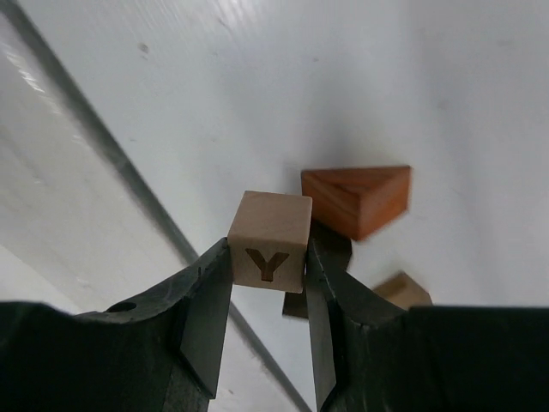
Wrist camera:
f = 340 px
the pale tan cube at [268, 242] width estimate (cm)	3.0
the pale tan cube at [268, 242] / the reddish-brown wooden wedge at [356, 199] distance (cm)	6.3
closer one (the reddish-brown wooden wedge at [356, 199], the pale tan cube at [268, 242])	pale tan cube
